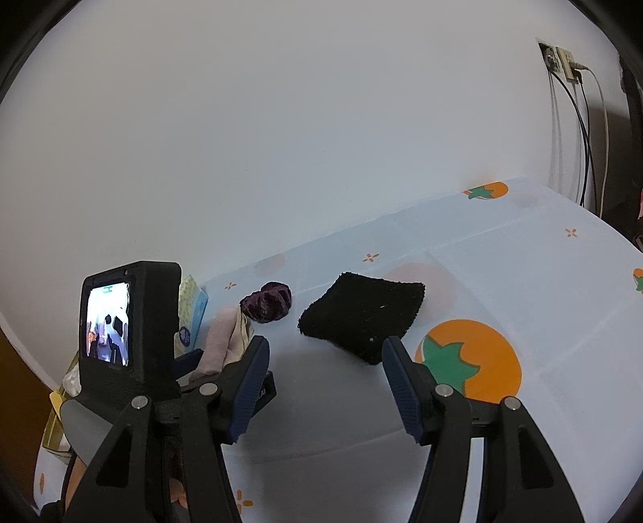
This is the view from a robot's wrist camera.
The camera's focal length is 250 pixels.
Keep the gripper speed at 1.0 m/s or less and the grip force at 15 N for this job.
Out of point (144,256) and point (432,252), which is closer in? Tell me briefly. Point (432,252) sits closer.
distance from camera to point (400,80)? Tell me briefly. Point (400,80) sits about 26.0 cm away.
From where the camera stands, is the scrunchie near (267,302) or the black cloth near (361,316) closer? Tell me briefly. the black cloth
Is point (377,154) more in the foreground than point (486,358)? no
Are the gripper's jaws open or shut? Open
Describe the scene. A gripper with two dark jaws reaches over a table with a pale, orange-patterned cover against a white wall. A black cloth, a dark scrunchie and a pinkish cloth lie on it, and cables hang from a wall outlet at the upper right. A device with a small lit screen is at the left.
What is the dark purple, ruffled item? It looks like a scrunchie.
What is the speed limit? The speed limit is 1.0 m/s.
